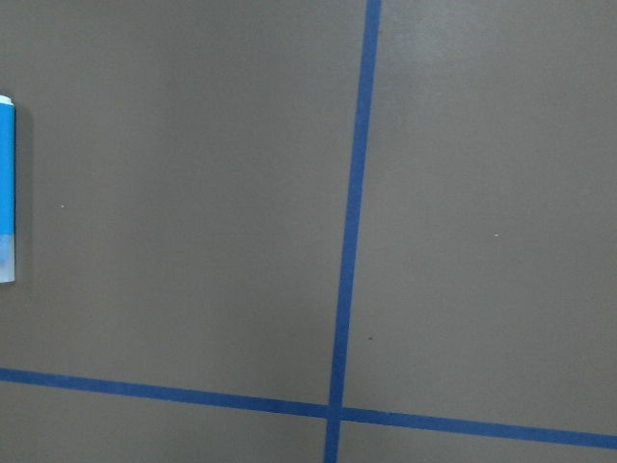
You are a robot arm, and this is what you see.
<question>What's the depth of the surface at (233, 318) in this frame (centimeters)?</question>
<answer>About 32.4 cm</answer>
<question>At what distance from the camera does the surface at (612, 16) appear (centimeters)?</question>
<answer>About 30.0 cm</answer>
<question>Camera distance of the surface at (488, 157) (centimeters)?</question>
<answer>About 30.9 cm</answer>
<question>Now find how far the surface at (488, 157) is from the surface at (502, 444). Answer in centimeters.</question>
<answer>About 20.5 cm</answer>
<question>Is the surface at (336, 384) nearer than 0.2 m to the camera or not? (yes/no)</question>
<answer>No</answer>
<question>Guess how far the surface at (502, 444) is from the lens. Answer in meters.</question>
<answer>About 0.319 m</answer>
